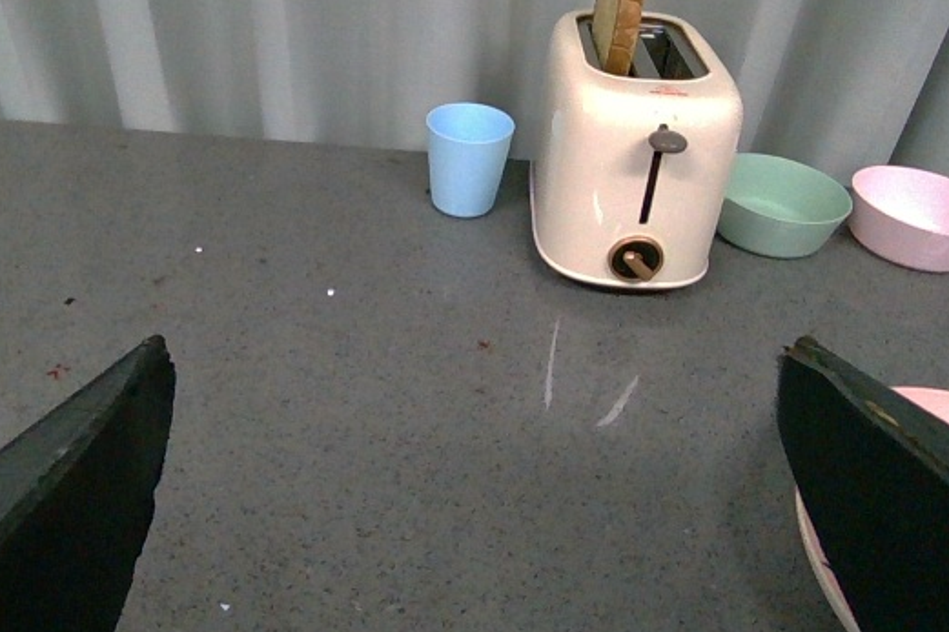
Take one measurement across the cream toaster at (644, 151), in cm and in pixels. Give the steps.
Physical size ≈ 13.5 cm
Edges: (541, 136), (730, 165)
Size in the image = √((730 - 541)² + (165 - 136)²) = 191 px
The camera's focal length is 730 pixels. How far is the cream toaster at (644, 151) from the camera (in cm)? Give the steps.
Depth = focal length × physical size / size in the image = 730 × 13.5 / 191 = 51.6 cm
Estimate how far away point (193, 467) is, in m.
0.417
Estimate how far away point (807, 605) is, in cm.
35.1
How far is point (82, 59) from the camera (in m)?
0.793
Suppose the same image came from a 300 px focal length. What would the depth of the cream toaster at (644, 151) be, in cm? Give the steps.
Depth = focal length × physical size / size in the image = 300 × 13.5 / 191 = 21.2 cm
